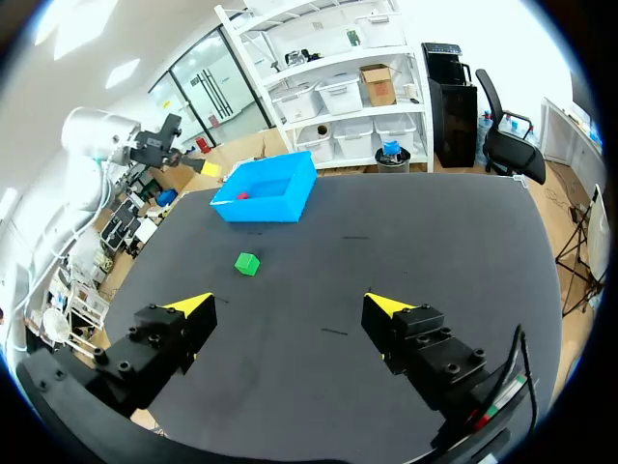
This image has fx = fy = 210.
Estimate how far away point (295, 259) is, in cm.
35.6
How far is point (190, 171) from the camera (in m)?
3.15
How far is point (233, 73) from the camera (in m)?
2.71
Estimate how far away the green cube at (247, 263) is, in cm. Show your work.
Physical size ≈ 4.5 cm
Edges: (236, 258), (258, 269)
Apparent size = √((258 − 236)² + (269 − 258)²) = 25 px
Depth = focal length × physical size / apparent size = 210 × 4.5 / 25 = 37.8 cm
